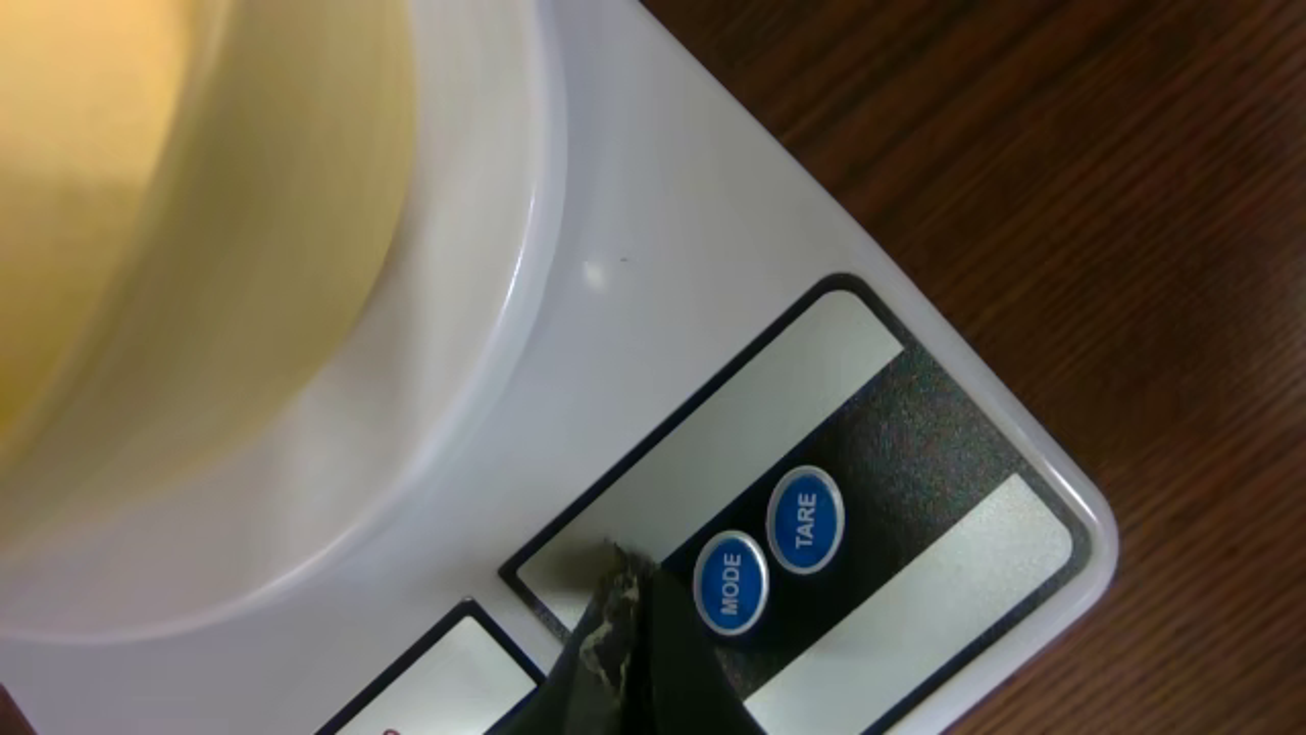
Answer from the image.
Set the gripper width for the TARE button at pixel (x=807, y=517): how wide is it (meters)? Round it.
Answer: I'd say 0.01 meters.
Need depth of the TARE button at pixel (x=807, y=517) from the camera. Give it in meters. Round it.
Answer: Maybe 0.10 meters.
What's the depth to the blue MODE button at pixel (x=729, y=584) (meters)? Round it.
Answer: 0.10 meters or so.
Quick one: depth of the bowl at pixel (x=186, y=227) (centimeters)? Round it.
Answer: About 9 centimeters.
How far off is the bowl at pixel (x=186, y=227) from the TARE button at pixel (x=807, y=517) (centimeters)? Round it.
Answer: The distance is about 9 centimeters.
